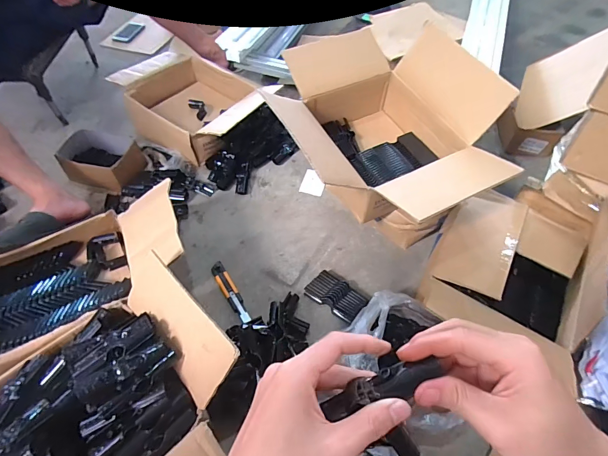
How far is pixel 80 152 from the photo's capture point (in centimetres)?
110.7

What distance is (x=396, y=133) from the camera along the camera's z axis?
38.62 inches

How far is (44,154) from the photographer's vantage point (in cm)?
117.3

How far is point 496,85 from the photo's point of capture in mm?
761

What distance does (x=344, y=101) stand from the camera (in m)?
0.96

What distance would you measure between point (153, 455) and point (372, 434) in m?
0.47

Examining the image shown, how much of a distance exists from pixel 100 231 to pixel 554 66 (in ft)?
4.54

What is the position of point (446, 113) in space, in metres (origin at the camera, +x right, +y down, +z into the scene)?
(0.340, -0.272, 0.862)

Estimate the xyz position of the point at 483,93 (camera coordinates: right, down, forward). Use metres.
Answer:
(0.390, -0.293, 0.786)

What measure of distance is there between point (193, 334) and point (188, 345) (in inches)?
1.00

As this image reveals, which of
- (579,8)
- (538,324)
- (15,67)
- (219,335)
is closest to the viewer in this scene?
(219,335)

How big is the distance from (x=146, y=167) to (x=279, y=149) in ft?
1.33

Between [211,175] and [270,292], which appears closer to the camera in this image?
[270,292]

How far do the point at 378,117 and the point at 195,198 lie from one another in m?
0.57

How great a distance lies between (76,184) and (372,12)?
1.28m

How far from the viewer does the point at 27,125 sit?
46.72 inches

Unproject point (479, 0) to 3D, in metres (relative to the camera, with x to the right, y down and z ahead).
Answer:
(0.662, -0.857, 1.363)

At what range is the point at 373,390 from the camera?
0.28m

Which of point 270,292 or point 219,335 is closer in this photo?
point 219,335

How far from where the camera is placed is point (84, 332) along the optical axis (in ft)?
2.10

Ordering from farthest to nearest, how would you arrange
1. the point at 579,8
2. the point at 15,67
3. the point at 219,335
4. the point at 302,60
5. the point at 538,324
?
the point at 579,8, the point at 15,67, the point at 302,60, the point at 538,324, the point at 219,335

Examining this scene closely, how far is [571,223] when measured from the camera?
0.81m

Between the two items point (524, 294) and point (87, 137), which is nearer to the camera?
point (524, 294)
